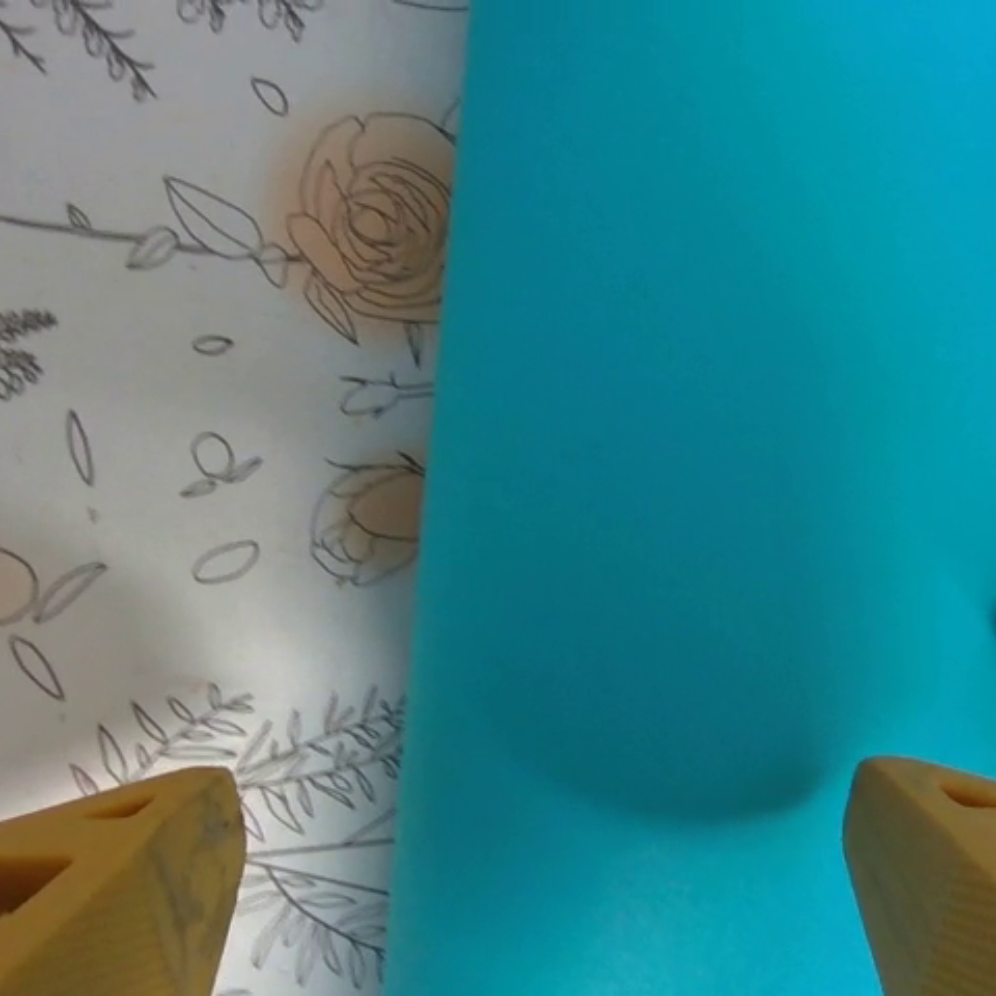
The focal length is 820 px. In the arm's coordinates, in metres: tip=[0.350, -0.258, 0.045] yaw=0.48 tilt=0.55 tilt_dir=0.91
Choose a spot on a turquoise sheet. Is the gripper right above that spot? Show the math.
Turquoise sheet: pixel (810, 274)
Spot straight below the gripper: (522, 781)
Offset right in the image ≈ 0.031 m
Offset up in the image ≈ 0.058 m
Image right, in the arm's axes = (cos(yaw), sin(yaw)) = (cos(0.48), sin(0.48)) = (0.887, 0.462)
Image up, in the arm's axes = (-sin(yaw), cos(yaw)) = (-0.462, 0.887)
Move = offset right × image right + offset up × image up = 0.031 × (0.887, 0.462) + 0.058 × (-0.462, 0.887) = (0.001, 0.066) m
New position = tip + move = (0.350, -0.258) + (0.001, 0.066) = (0.351, -0.192) m
Distance to move = √(0.001² + 0.066²) = 0.066 m
Lined up (within 0.02 m)? 0.066 ≥ 0.02, so no
